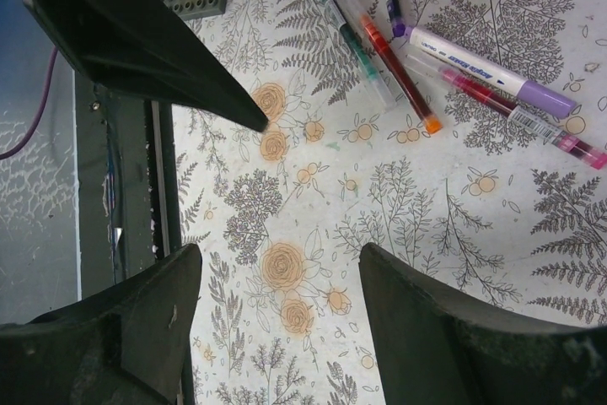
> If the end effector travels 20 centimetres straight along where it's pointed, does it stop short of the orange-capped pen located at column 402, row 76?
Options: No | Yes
No
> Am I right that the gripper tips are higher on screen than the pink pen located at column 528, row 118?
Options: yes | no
no
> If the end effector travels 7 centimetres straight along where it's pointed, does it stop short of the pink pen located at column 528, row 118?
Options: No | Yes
Yes
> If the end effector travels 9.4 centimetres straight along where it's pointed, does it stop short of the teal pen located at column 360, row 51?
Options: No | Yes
Yes
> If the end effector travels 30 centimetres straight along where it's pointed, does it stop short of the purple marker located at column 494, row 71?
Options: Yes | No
No
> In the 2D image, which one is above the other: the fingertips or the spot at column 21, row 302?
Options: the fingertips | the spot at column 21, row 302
the fingertips
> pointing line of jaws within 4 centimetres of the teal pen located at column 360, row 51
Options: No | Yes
No
